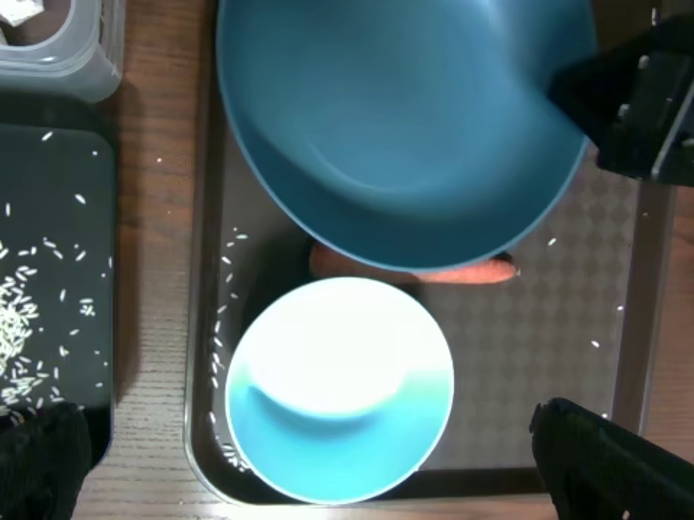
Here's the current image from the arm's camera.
### If the black tray at (524, 325) were pushed a little toward the right edge of the frame, would it get farther from the centre?
(a) no
(b) yes
(b)

### Is the strip of image to the left of the black tray at (524, 325) narrower than the strip to its right?
(a) no
(b) yes
(a)

